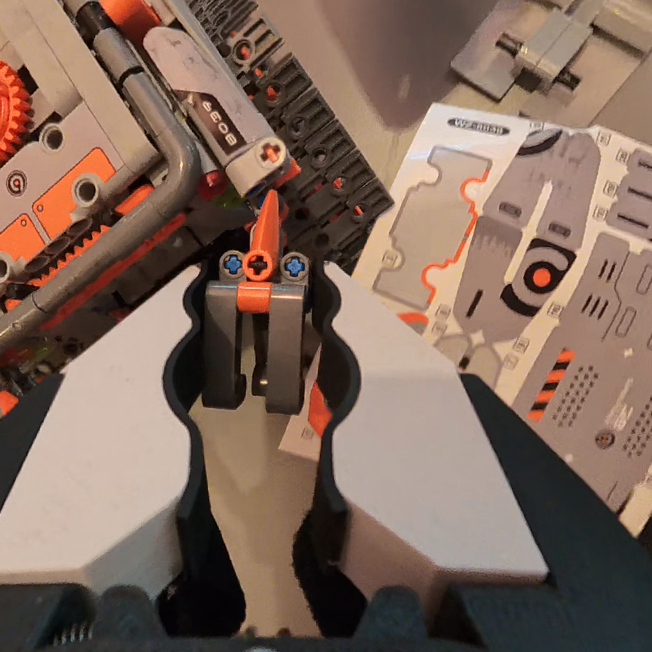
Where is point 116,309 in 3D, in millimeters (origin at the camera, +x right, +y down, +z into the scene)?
(-61, -5, 144)

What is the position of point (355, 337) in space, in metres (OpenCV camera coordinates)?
(0.005, 0.002, 0.104)

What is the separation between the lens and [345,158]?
168mm

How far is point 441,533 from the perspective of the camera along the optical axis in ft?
0.227

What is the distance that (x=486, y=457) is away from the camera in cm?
8.1

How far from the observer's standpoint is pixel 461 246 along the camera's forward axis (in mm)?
188

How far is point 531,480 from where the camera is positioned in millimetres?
78

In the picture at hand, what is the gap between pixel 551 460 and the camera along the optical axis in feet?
0.268

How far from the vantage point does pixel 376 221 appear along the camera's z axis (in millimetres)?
189

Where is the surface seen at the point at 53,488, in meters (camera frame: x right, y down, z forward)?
(-0.038, 0.023, 0.068)

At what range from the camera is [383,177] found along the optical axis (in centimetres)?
22.0

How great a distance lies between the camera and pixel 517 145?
0.190 meters
